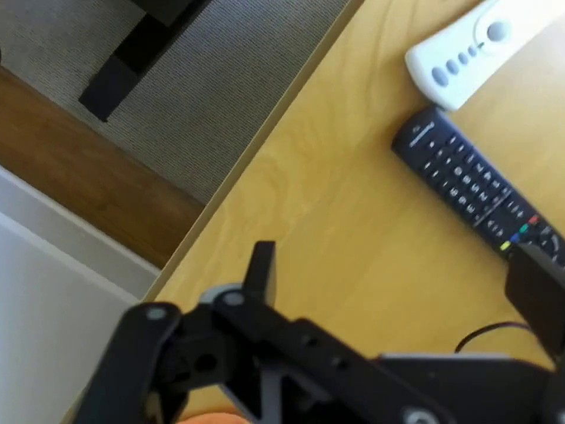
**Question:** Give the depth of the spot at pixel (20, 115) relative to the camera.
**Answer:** 113.6 cm

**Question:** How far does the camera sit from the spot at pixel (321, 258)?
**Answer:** 39.3 cm

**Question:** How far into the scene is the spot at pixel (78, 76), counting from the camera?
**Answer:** 110.6 cm

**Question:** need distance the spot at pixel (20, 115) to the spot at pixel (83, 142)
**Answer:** 16.4 cm

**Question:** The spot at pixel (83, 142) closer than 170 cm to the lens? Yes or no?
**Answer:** yes

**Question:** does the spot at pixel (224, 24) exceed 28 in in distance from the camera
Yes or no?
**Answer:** yes

